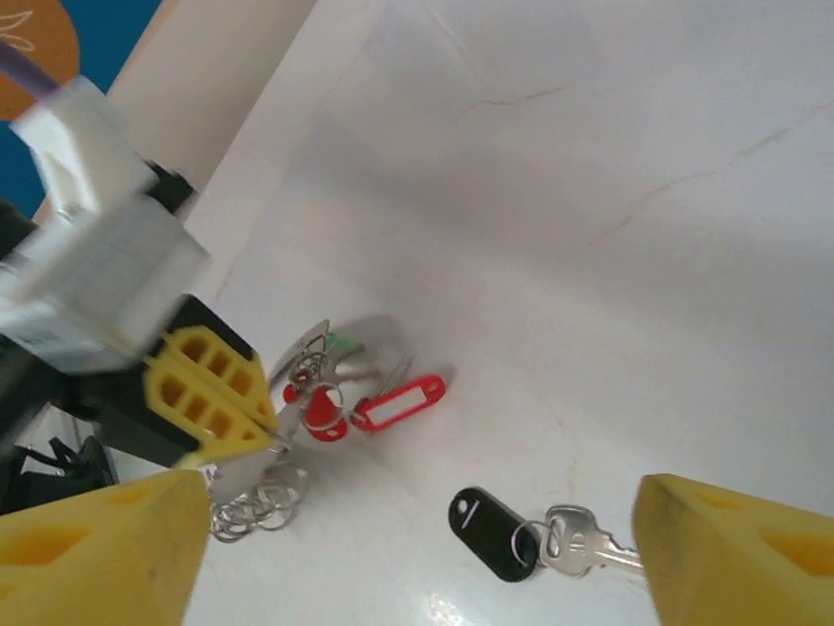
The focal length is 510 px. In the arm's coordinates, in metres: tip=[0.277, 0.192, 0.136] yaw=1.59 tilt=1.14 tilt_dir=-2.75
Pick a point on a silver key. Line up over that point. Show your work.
Silver key: at (587, 547)
Spot straight below the gripper: (644, 553)
Error right in the image ~ -0.021 m
Error up in the image ~ 0.003 m
Image right, in the arm's axes = (cos(yaw), sin(yaw)) = (cos(1.59), sin(1.59)) = (-0.019, 1.000)
Image up, in the arm's axes = (-sin(yaw), cos(yaw)) = (-1.000, -0.019)
Move = error right * image right + error up * image up = -0.021 * (-0.019, 1.000) + 0.003 * (-1.000, -0.019) = (-0.003, -0.021) m
Target = tip + move = (0.277, 0.192) + (-0.003, -0.021) = (0.274, 0.171) m
Distance to move = sqrt((-0.003)**2 + (-0.021)**2) = 0.021 m
Lined up before moving (within 0.02 m)? 0.021 >= 0.02, so no
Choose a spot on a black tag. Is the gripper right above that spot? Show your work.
Black tag: at (482, 522)
Spot straight below the gripper: (644, 553)
Error right in the image ~ -0.065 m
Error up in the image ~ 0.016 m
Image right, in the arm's axes = (cos(yaw), sin(yaw)) = (cos(1.59), sin(1.59)) = (-0.019, 1.000)
Image up, in the arm's axes = (-sin(yaw), cos(yaw)) = (-1.000, -0.019)
Move = error right * image right + error up * image up = -0.065 * (-0.019, 1.000) + 0.016 * (-1.000, -0.019) = (-0.015, -0.065) m
Target = tip + move = (0.277, 0.192) + (-0.015, -0.065) = (0.262, 0.127) m
Distance to move = sqrt((-0.015)**2 + (-0.065)**2) = 0.067 m
Lined up (within 0.02 m)? 0.067 >= 0.02, so no
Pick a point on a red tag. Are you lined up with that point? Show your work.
Red tag: at (374, 414)
Spot straight below the gripper: (644, 553)
Error right in the image ~ -0.117 m
Error up in the image ~ 0.071 m
Image right, in the arm's axes = (cos(yaw), sin(yaw)) = (cos(1.59), sin(1.59)) = (-0.019, 1.000)
Image up, in the arm's axes = (-sin(yaw), cos(yaw)) = (-1.000, -0.019)
Move = error right * image right + error up * image up = -0.117 * (-0.019, 1.000) + 0.071 * (-1.000, -0.019) = (-0.069, -0.118) m
Target = tip + move = (0.277, 0.192) + (-0.069, -0.118) = (0.208, 0.074) m
Distance to move = sqrt((-0.069)**2 + (-0.118)**2) = 0.137 m
Lined up (within 0.02 m)? 0.137 >= 0.02, so no
